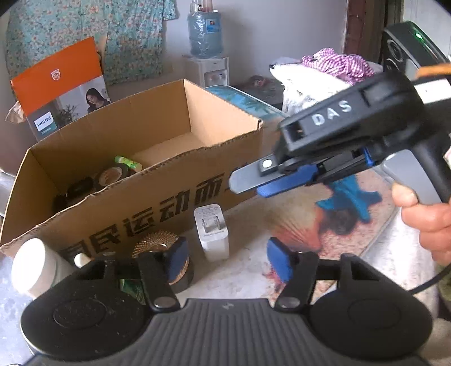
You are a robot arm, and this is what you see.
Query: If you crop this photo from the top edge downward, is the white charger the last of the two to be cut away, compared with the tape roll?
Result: yes
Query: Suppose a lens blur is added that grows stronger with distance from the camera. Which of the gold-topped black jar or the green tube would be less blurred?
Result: the gold-topped black jar
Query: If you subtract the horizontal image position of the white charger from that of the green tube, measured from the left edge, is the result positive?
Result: no
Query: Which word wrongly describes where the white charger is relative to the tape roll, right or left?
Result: left
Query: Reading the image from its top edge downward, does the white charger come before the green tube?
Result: no
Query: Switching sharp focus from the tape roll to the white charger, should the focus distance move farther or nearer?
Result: nearer
